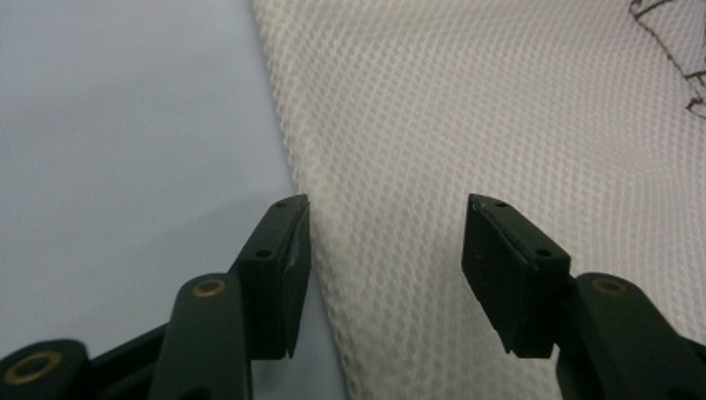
Q: Estimate depth: the spot at <149, 45>.
a. 3 centimeters b. 8 centimeters c. 5 centimeters d. 13 centimeters
A: d
Q: What distance separates the spot at <109, 52> from the spot at <453, 307>?
a. 8 centimeters b. 3 centimeters c. 5 centimeters d. 14 centimeters
A: d
Q: How far away from the viewer does the spot at <452, 347> sit?
a. 10 centimeters b. 44 centimeters c. 21 centimeters d. 5 centimeters
A: a
Q: how far away is the spot at <52, 222> from the spot at <452, 347>
a. 3 centimeters b. 12 centimeters c. 6 centimeters
A: b
Q: how far is the spot at <14, 195> from the spot at <149, 45> in real life
a. 9 centimeters b. 6 centimeters
A: b
Q: Given the spot at <109, 52> and the spot at <14, 195>, return the one closer to the camera.
a. the spot at <14, 195> b. the spot at <109, 52>
A: a
Q: Could you estimate how far the spot at <453, 307> is from the camera?
a. 1 centimeter b. 3 centimeters c. 11 centimeters d. 5 centimeters
A: c
Q: Looking at this photo, what's the depth of the spot at <99, 227>?
a. 10 centimeters b. 18 centimeters c. 30 centimeters d. 6 centimeters
A: a
